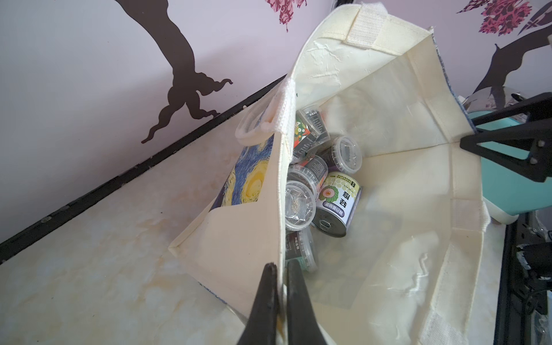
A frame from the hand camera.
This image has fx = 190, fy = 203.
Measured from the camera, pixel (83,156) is 33.8 cm away.
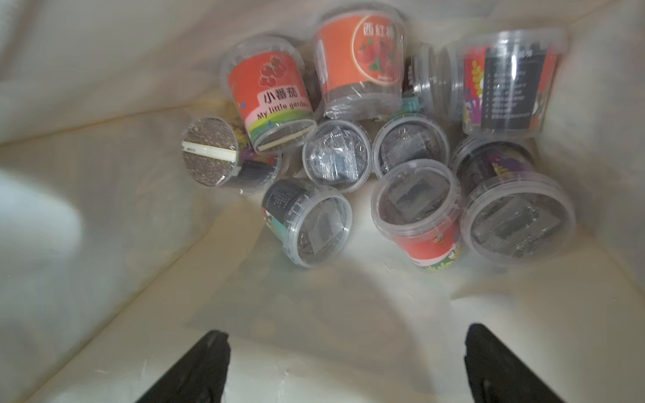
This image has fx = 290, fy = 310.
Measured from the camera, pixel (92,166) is 20.9 cm away.
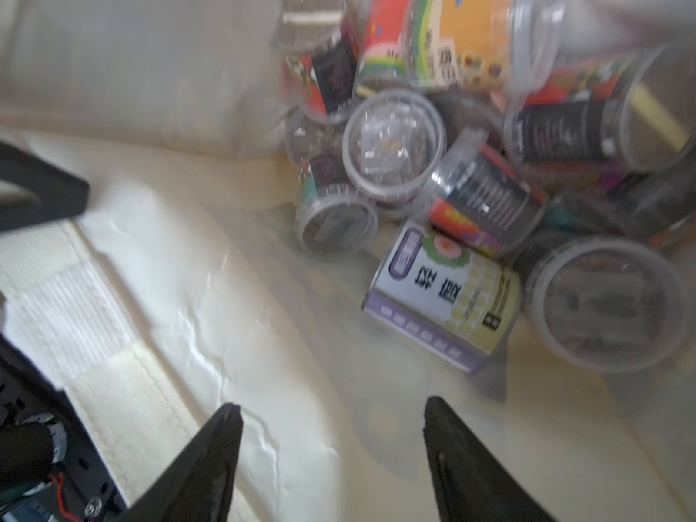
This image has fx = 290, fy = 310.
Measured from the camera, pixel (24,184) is 9.8 cm away.
